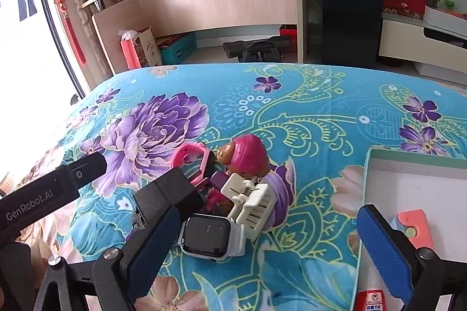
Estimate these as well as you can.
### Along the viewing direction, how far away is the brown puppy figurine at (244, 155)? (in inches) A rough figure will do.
It's roughly 7 in from the lens.

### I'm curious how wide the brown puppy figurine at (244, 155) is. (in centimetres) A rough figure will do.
4 cm, roughly.

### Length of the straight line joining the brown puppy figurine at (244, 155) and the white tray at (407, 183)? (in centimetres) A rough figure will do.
About 17 cm apart.

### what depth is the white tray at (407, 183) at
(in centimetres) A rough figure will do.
Its depth is about 20 cm.

